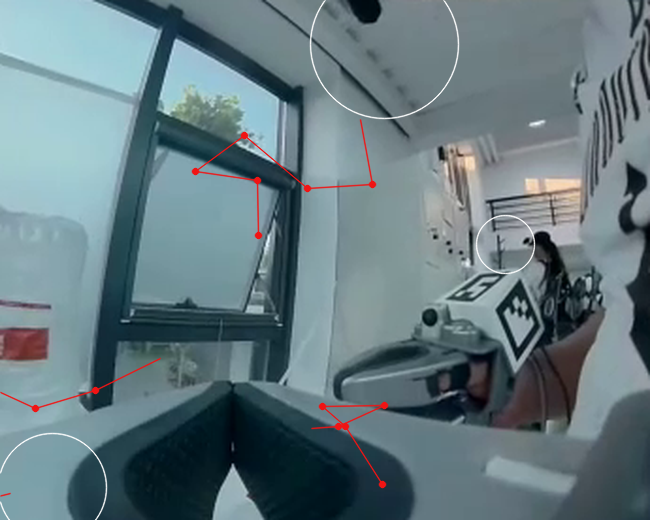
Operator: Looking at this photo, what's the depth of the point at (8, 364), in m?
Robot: 0.253m
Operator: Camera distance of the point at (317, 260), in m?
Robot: 1.482m
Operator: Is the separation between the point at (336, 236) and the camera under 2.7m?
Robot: Yes
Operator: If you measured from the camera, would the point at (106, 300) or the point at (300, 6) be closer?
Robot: The point at (106, 300)
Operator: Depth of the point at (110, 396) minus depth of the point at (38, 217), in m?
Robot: 0.449m
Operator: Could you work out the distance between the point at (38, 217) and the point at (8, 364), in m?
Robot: 0.260m
